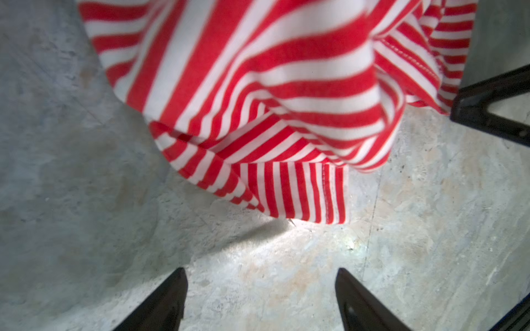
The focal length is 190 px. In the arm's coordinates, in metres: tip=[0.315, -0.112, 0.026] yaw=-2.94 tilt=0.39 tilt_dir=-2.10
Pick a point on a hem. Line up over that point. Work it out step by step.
Hem: pixel (301, 192)
Spot straight below the gripper: (249, 250)
Offset right in the picture ~ 0.031 m
Offset up in the picture ~ 0.035 m
Picture right, in the arm's axes = (cos(yaw), sin(yaw)) = (cos(-2.94), sin(-2.94)) = (-0.980, -0.200)
Picture up, in the arm's axes = (-sin(yaw), cos(yaw)) = (0.200, -0.980)
Move = offset right * picture right + offset up * picture up = 0.031 * (-0.980, -0.200) + 0.035 * (0.200, -0.980) = (-0.023, -0.041) m
Goal = tip + move = (0.315, -0.112) + (-0.023, -0.041) = (0.292, -0.153) m
Length of the move = sqrt((-0.023)**2 + (-0.041)**2) = 0.047 m
Lined up before the move (within 0.02 m)? 0.047 >= 0.02, so no
